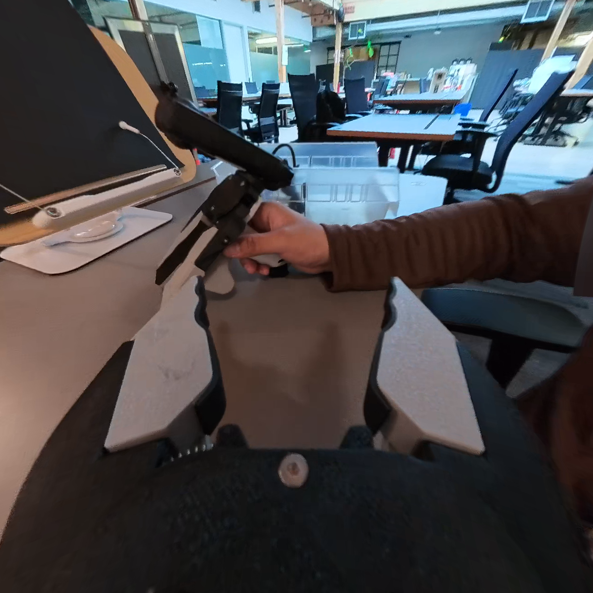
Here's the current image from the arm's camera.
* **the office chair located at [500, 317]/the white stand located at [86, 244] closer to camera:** The office chair.
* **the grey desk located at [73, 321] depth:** 278 millimetres.
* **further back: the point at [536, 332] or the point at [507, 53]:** The point at [507, 53].
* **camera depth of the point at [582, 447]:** 185 millimetres.
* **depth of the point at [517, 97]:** 4657 millimetres.
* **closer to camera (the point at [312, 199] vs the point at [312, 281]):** The point at [312, 281].
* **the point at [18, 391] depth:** 214 millimetres.
